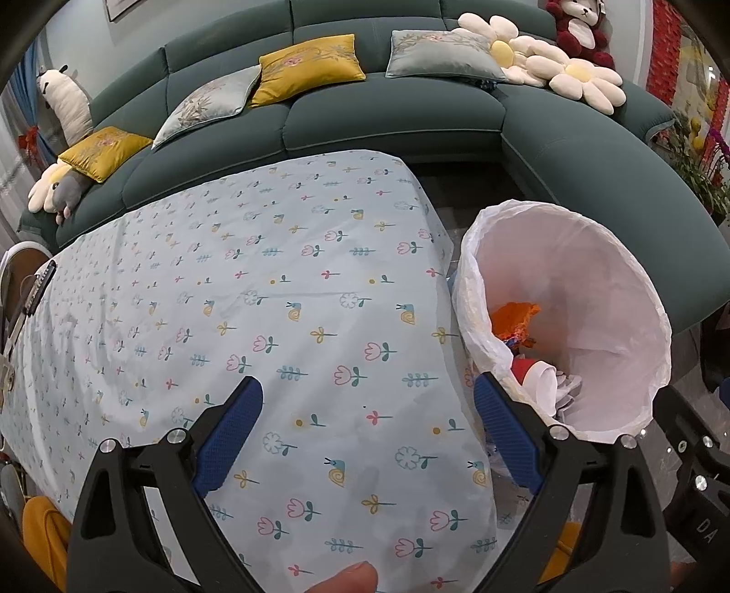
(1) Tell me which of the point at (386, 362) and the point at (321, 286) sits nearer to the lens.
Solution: point at (386, 362)
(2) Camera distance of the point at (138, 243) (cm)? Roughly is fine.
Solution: 35
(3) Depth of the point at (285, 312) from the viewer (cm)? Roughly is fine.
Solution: 24
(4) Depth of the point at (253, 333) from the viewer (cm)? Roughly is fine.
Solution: 23
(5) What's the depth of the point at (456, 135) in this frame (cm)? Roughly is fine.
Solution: 72
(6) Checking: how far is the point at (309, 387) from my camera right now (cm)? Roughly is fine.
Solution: 20
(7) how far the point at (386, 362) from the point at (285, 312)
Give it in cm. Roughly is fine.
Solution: 10
